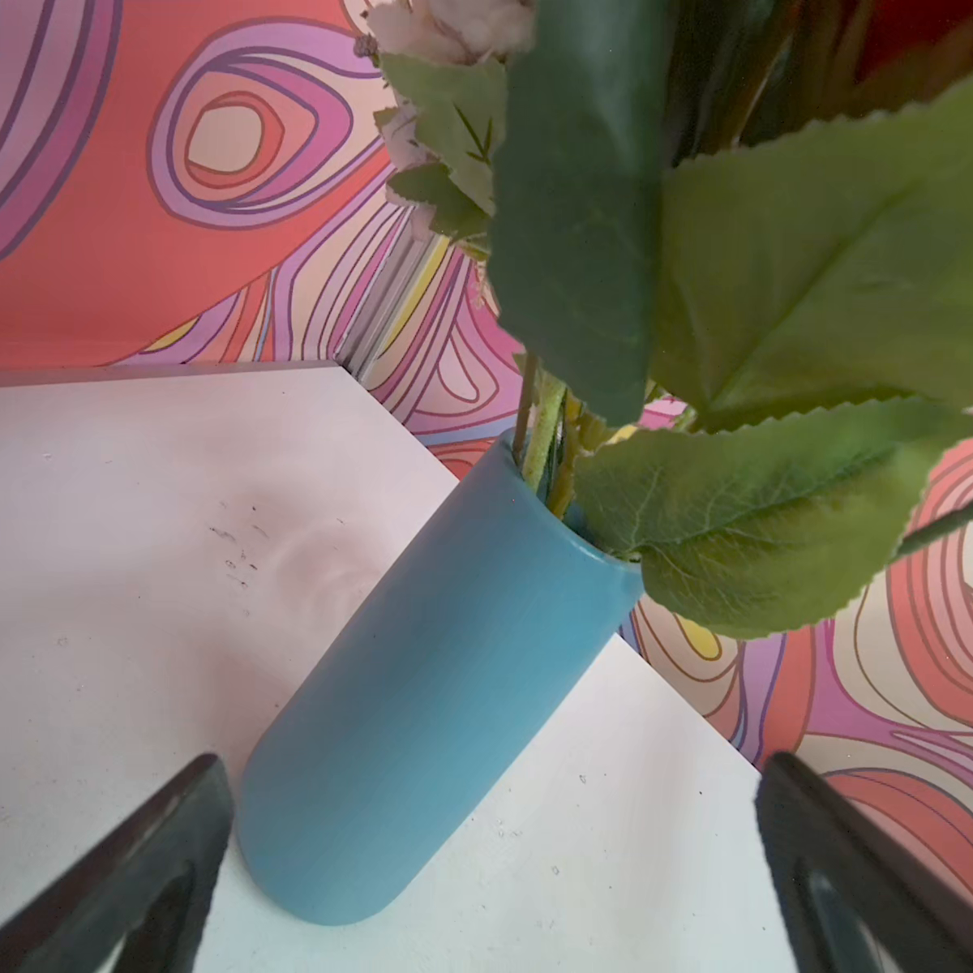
If the gripper is at the image centre, which way, right or left, must it move in the image to reach the green leaf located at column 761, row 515?
A: right B: left
-> A
Taking image rows numbered from the top, is the row of the green leaf minus the row of the blue vase positive or negative?
A: positive B: negative
-> B
Hit the green leaf from its right side, as seen in the image: would it move toward the picture's middle?
A: yes B: no
-> A
If a horizontal line swept up the image from its bottom edge, which would it touch first, the blue vase or the green leaf?
A: the green leaf B: the blue vase
-> B
